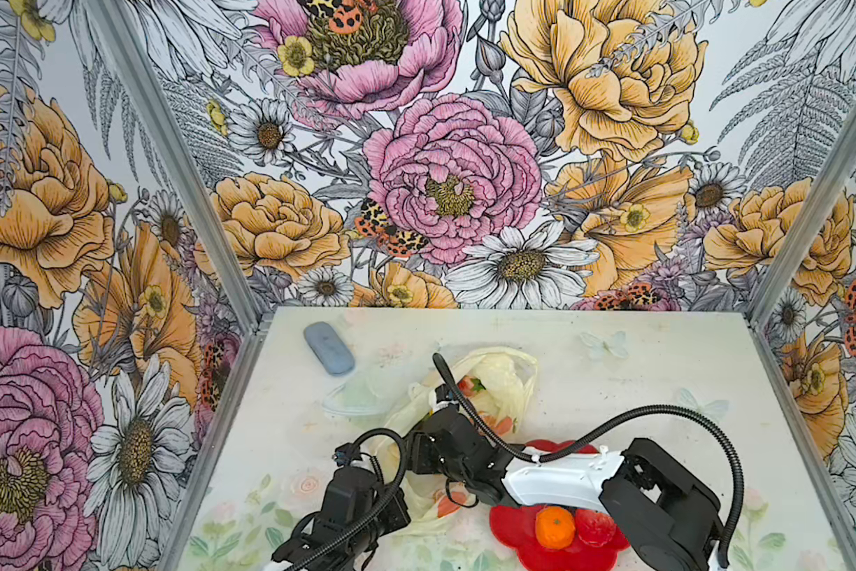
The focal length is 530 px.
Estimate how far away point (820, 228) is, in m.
1.06
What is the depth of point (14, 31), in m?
0.64
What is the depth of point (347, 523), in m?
0.67
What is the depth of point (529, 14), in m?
0.81
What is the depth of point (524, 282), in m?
1.21
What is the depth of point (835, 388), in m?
1.01
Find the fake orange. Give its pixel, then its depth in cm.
(555, 527), 86.6 cm
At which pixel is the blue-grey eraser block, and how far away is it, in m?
(322, 338), 1.156 m
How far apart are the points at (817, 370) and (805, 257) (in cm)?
23.8
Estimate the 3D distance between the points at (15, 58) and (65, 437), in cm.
47.6
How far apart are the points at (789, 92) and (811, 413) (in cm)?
61.3
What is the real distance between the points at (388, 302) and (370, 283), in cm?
7.4
